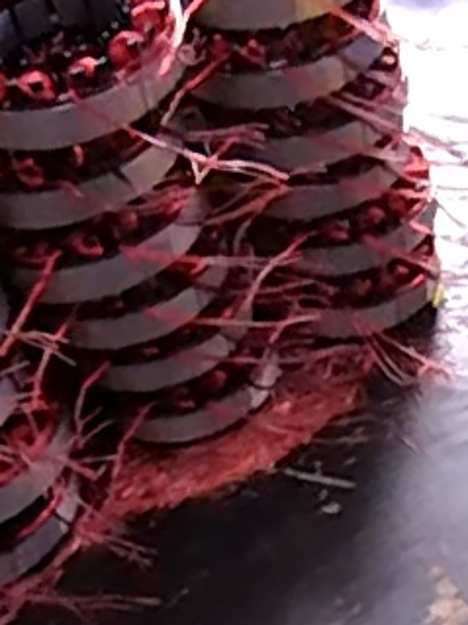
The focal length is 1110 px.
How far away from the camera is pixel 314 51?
1.383ft

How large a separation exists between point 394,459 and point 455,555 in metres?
0.054

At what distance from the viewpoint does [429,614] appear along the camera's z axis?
1.343 ft

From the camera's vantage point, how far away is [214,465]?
1.551 feet

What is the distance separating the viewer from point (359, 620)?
413mm

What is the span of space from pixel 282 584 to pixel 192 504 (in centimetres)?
5.4

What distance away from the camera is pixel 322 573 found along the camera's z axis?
0.430 metres

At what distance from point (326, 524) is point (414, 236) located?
13.0 centimetres

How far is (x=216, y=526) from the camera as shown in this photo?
1.476 ft

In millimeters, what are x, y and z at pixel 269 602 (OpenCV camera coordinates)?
(13, 111, 422)

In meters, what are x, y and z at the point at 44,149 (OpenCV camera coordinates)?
(-0.064, -0.055, 0.377)

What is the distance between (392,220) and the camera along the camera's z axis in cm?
48.3

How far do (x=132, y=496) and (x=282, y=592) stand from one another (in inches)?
3.14

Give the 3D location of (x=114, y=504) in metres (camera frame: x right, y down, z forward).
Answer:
(-0.050, 0.080, 0.462)

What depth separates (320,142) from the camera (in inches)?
17.32

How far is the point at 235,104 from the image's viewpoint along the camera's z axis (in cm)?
43.6
